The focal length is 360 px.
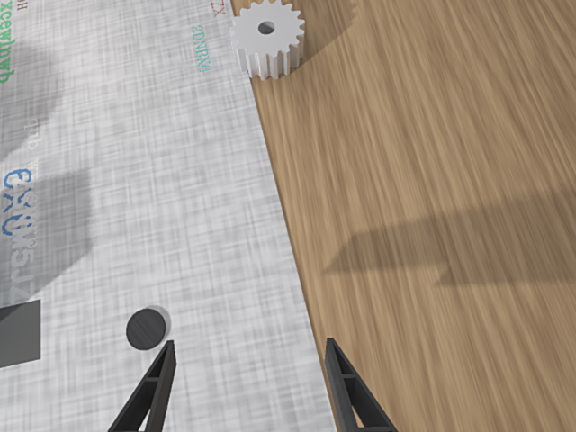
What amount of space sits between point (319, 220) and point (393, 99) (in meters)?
0.09

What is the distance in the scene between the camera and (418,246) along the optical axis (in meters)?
0.21

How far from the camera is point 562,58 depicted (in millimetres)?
245

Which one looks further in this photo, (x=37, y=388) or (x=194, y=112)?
(x=194, y=112)

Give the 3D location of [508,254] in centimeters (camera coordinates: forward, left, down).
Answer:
(20.5, -11.6, 2.0)

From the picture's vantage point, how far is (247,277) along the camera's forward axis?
20.1 centimetres

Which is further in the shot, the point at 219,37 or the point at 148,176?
the point at 219,37

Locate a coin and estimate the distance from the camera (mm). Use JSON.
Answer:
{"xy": [146, 329], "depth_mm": 190}

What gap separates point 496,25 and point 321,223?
7.14 inches

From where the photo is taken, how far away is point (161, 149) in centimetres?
22.8

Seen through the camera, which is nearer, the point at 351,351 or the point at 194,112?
the point at 351,351

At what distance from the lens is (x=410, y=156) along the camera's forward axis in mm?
225

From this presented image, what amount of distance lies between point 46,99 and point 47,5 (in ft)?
0.30

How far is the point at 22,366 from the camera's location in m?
0.19

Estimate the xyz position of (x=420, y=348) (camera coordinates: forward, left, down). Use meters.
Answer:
(0.190, -0.066, 0.067)

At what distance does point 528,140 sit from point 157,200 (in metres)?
0.22

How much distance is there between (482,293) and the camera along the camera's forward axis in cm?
19.9

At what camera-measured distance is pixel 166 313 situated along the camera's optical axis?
195 millimetres

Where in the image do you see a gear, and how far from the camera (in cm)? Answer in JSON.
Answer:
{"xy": [268, 48], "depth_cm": 22.7}
